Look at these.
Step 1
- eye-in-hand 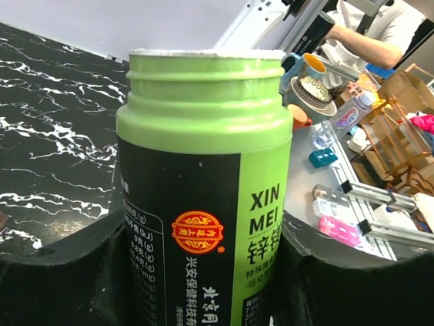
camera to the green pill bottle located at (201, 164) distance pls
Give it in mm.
67mm
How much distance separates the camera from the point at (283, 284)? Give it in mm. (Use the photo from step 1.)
96mm
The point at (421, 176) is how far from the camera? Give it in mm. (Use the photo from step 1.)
2297mm
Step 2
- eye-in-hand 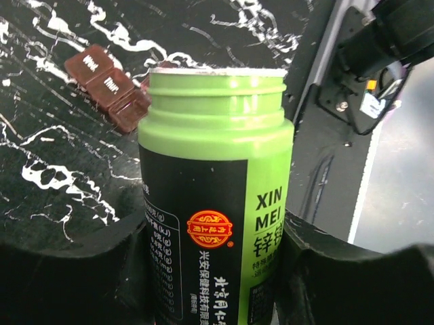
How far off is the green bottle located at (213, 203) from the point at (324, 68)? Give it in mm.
376mm
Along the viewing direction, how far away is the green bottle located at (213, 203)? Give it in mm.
71mm
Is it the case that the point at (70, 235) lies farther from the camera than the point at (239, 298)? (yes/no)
Yes
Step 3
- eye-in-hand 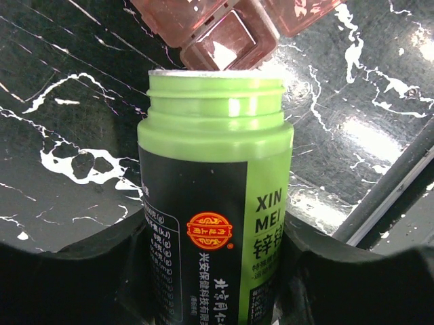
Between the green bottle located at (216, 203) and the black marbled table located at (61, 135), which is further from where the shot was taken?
The black marbled table
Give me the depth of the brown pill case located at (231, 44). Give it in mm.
130mm
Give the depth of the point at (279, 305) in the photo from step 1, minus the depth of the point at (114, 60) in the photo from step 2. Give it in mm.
-183mm
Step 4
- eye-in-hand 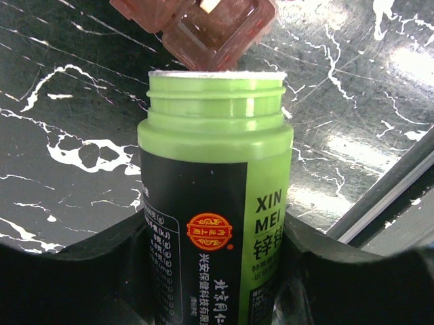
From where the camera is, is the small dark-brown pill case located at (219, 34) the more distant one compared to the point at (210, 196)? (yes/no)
Yes
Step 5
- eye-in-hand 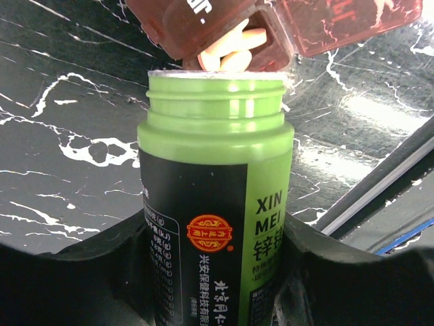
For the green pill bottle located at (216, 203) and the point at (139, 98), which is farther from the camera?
The point at (139, 98)
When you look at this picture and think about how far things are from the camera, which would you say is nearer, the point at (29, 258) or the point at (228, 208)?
The point at (29, 258)
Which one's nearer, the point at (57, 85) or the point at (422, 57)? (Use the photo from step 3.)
The point at (57, 85)
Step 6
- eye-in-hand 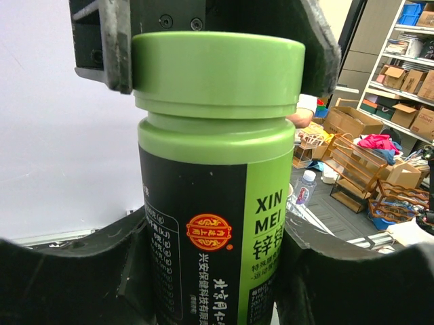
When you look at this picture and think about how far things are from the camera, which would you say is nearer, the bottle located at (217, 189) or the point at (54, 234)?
The bottle located at (217, 189)
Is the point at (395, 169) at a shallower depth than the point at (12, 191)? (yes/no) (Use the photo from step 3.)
No
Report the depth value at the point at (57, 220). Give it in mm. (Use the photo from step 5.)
202mm
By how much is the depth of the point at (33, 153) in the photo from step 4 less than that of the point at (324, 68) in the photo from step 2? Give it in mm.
236mm
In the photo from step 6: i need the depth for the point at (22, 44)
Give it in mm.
481mm
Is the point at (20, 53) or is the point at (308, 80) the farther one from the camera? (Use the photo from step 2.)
The point at (308, 80)
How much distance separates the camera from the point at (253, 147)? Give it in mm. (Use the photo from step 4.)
72mm
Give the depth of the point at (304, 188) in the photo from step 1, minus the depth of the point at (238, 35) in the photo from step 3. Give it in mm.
558mm
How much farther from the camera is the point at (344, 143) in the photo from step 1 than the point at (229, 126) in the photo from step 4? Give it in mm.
2760mm
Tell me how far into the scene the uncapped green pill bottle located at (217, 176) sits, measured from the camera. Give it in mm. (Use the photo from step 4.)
72mm
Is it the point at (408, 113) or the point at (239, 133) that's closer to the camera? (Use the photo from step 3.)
The point at (239, 133)
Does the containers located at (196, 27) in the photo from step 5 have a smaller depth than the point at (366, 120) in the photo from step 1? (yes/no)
Yes
